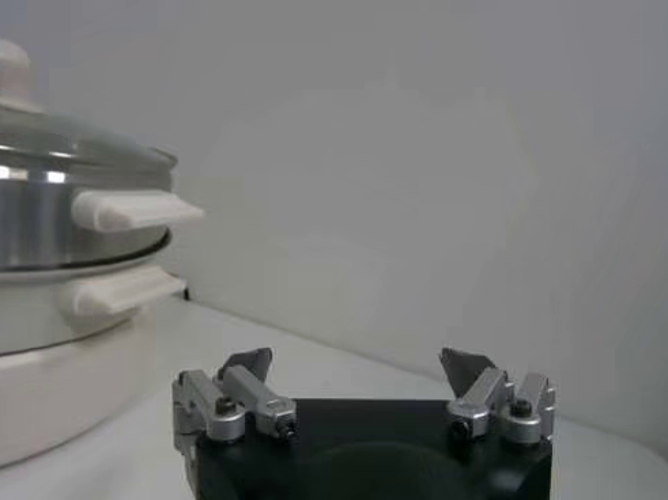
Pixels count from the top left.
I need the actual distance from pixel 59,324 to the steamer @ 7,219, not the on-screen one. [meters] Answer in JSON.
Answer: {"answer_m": 0.078}
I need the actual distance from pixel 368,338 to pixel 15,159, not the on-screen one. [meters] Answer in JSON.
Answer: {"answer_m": 0.439}
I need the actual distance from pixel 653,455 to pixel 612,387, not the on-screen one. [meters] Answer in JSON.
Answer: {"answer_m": 0.079}
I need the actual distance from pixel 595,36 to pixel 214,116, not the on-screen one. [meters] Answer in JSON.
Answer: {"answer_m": 0.467}
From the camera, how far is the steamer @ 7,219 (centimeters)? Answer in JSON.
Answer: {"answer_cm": 25.6}
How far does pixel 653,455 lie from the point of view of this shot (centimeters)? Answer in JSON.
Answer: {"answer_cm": 48.1}
